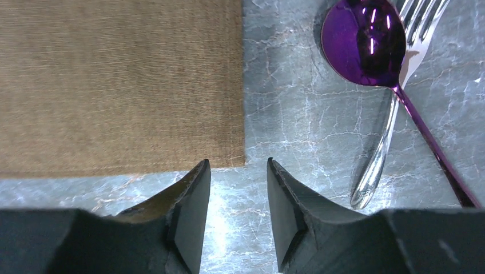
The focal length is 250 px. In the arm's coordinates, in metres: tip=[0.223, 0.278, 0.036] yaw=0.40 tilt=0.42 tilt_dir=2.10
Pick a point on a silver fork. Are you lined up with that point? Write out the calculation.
Silver fork: pixel (421, 11)
Going straight down, the gripper lands at: (241, 143)
Error right in the image ~ 0.094 m
Error up in the image ~ 0.084 m
Image right, in the arm's axes = (cos(yaw), sin(yaw)) = (cos(0.40), sin(0.40)) = (0.921, 0.389)
Image up, in the arm's axes = (-sin(yaw), cos(yaw)) = (-0.389, 0.921)
Move = error right * image right + error up * image up = 0.094 * (0.921, 0.389) + 0.084 * (-0.389, 0.921) = (0.054, 0.114) m
Goal = tip + move = (0.223, 0.278) + (0.054, 0.114) = (0.277, 0.392) m
Length of the move = sqrt(0.054**2 + 0.114**2) = 0.126 m
Lined up (within 0.02 m)? 0.126 >= 0.02, so no
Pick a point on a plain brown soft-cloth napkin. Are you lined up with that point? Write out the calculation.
Plain brown soft-cloth napkin: pixel (122, 68)
Going straight down, the gripper lands at: (241, 143)
Error right in the image ~ -0.073 m
Error up in the image ~ 0.053 m
Image right, in the arm's axes = (cos(yaw), sin(yaw)) = (cos(0.40), sin(0.40)) = (0.921, 0.389)
Image up, in the arm's axes = (-sin(yaw), cos(yaw)) = (-0.389, 0.921)
Move = error right * image right + error up * image up = -0.073 * (0.921, 0.389) + 0.053 * (-0.389, 0.921) = (-0.088, 0.020) m
Goal = tip + move = (0.223, 0.278) + (-0.088, 0.020) = (0.135, 0.298) m
Length of the move = sqrt((-0.088)**2 + 0.020**2) = 0.090 m
Lined up (within 0.02 m)? 0.090 >= 0.02, so no
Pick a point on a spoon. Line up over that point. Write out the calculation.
Spoon: pixel (362, 29)
Going straight down, the gripper lands at: (241, 143)
Error right in the image ~ 0.061 m
Error up in the image ~ 0.076 m
Image right, in the arm's axes = (cos(yaw), sin(yaw)) = (cos(0.40), sin(0.40)) = (0.921, 0.389)
Image up, in the arm's axes = (-sin(yaw), cos(yaw)) = (-0.389, 0.921)
Move = error right * image right + error up * image up = 0.061 * (0.921, 0.389) + 0.076 * (-0.389, 0.921) = (0.027, 0.094) m
Goal = tip + move = (0.223, 0.278) + (0.027, 0.094) = (0.250, 0.372) m
Length of the move = sqrt(0.027**2 + 0.094**2) = 0.098 m
Lined up already (within 0.02 m)? 0.098 >= 0.02, so no
